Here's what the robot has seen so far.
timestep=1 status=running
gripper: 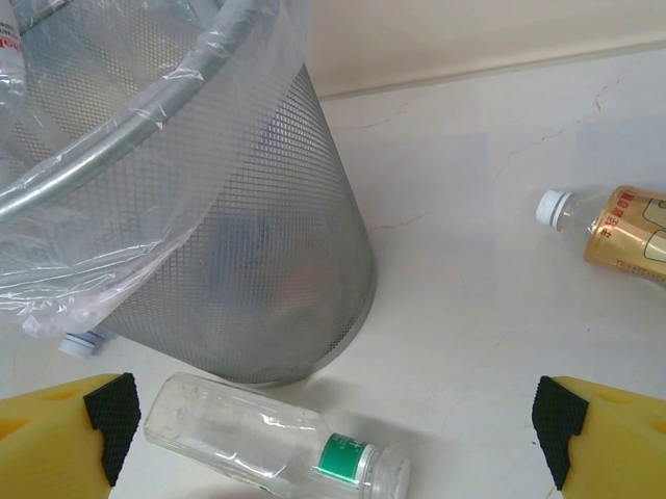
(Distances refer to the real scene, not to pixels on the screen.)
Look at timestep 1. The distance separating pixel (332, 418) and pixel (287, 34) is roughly 287 millimetres.
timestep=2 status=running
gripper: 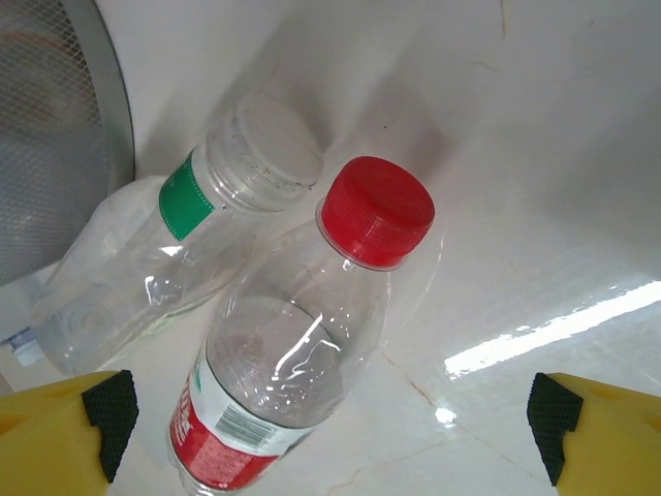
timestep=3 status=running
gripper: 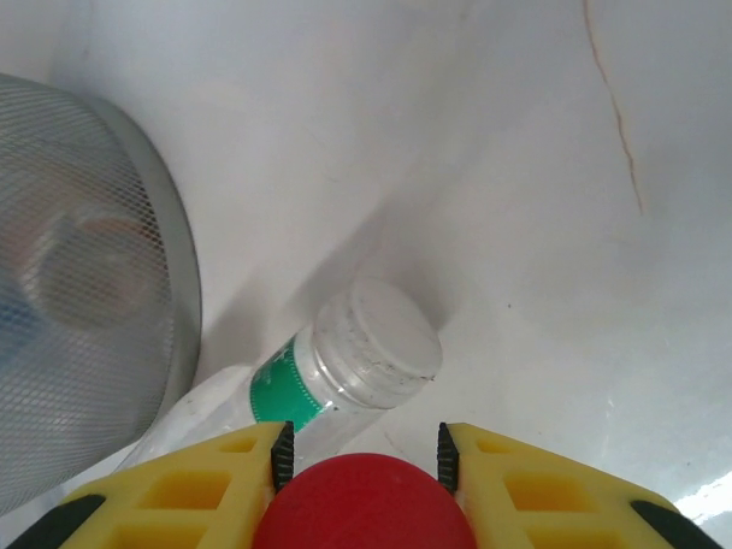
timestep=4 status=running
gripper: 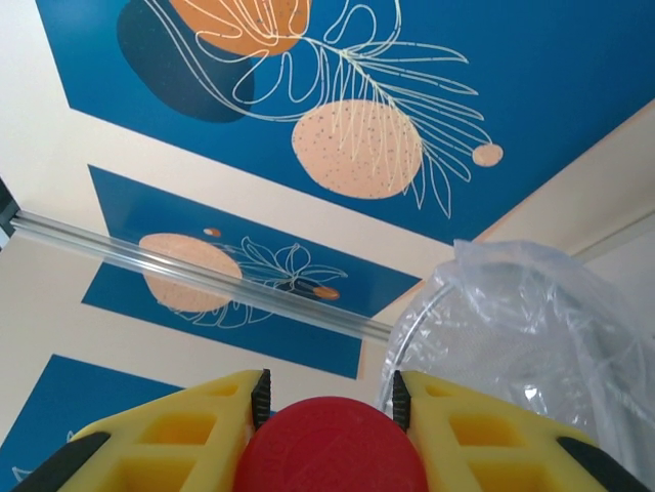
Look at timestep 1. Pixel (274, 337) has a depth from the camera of 303 millimetres.
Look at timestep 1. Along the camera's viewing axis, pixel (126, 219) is 163 millimetres out.
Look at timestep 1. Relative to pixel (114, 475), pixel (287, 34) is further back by 107 millimetres.
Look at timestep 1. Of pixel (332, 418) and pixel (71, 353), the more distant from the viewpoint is pixel (71, 353).
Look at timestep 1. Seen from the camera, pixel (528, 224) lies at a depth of 377 millimetres.
